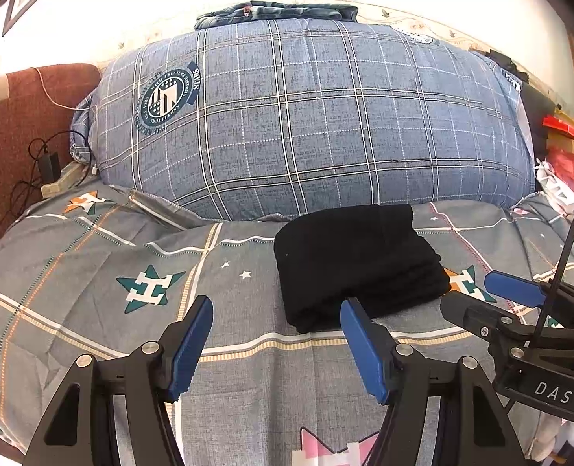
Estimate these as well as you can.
Locate the big blue plaid pillow and estimate the distance from the camera (inches). Return JSON.
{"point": [310, 119], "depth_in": 16.6}
Tell me how far into the scene the black pants sits, measured from the camera. [inches] Return JSON.
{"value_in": 9.5}
How far is the surface at (428,181) from me, looking through this camera? [inches] Return JSON.
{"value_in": 18.0}
how far away is the surface at (411,324) from the surface at (87,266)
[inches] Return JSON.
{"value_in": 17.0}
i need the depth for the grey star-print bed cover at (120,308)
[inches] Return JSON.
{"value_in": 10.5}
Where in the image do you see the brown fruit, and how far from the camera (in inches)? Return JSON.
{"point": null, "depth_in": null}
